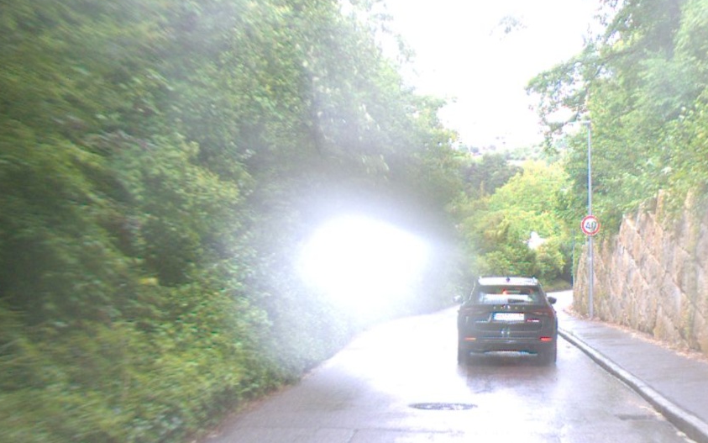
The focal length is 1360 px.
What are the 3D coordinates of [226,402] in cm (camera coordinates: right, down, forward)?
(-137, 186, 1487)

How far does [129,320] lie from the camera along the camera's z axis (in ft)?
43.1

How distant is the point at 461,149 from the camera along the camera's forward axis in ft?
212

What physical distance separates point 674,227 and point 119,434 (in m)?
17.4

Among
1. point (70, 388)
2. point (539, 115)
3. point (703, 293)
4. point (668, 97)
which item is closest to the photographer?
point (70, 388)

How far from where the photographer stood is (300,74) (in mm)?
20309

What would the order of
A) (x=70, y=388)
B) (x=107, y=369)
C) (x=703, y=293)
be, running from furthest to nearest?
(x=703, y=293) > (x=107, y=369) > (x=70, y=388)

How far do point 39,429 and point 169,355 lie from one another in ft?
13.0

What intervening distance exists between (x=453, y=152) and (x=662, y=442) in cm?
4533

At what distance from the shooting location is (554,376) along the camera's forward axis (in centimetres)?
2111

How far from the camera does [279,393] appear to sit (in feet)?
58.0

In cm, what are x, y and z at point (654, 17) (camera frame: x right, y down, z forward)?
(1069, -697, 4777)

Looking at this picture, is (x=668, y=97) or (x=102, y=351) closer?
(x=102, y=351)

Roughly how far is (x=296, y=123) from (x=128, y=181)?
5885 millimetres

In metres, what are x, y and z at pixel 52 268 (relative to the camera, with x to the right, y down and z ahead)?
(-2.61, 0.40, 12.31)

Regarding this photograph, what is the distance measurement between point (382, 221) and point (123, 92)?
26675mm

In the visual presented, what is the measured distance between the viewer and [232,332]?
15.6 meters

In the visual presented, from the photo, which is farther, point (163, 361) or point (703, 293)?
point (703, 293)

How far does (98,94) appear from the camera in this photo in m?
14.3

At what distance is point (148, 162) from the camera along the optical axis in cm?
1496

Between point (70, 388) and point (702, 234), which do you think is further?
point (702, 234)

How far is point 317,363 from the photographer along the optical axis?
22.0 m

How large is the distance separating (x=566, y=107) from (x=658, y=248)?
25.0 m
